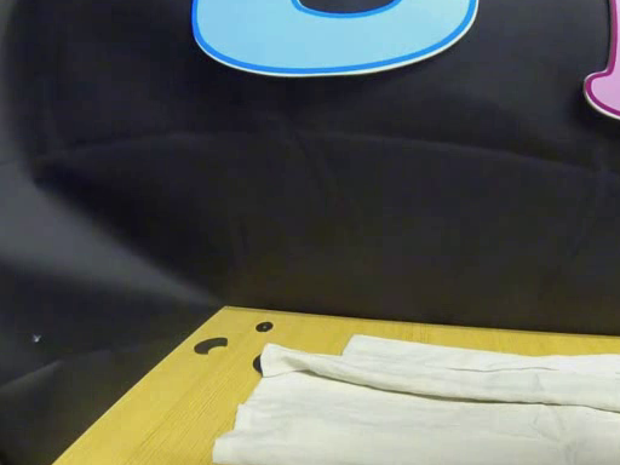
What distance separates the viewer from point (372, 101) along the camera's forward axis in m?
0.349

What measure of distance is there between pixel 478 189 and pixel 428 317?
203 mm

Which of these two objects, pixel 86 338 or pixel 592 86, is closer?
pixel 592 86

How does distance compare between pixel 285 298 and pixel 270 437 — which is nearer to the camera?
pixel 270 437

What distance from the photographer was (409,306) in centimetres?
46.1

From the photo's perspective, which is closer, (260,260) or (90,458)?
(90,458)

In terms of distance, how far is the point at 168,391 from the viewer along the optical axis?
375mm

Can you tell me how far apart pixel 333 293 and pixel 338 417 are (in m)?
0.195

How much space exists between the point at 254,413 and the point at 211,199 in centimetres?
27.1

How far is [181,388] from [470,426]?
1.012 feet

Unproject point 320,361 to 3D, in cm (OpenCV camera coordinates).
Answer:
(0.8, 15.3, 38.6)

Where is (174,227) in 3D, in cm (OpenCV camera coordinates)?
(-17.3, -1.4, 47.8)

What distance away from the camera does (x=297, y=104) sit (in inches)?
14.57

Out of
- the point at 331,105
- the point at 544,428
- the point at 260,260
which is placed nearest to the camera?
the point at 544,428

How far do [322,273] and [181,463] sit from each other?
11.47 inches

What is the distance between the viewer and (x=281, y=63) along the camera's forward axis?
0.344 meters

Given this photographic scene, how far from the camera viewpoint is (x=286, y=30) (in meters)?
0.329

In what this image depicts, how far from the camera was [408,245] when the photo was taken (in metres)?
0.417

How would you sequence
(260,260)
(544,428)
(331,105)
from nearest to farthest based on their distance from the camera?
(544,428), (331,105), (260,260)

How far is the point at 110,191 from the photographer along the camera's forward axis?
47.0 centimetres

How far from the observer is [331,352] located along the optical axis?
1.431 ft

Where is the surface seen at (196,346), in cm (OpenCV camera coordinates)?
(-15.1, 15.9, 46.7)

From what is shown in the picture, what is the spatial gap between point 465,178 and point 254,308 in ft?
1.134
